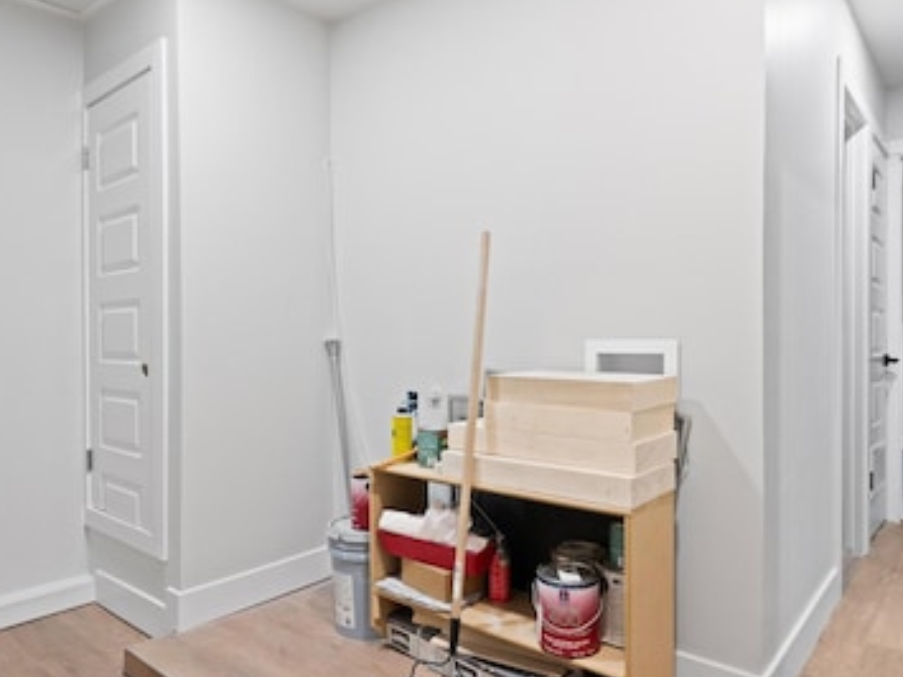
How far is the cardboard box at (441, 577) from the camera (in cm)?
219.4
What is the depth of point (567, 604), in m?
1.802
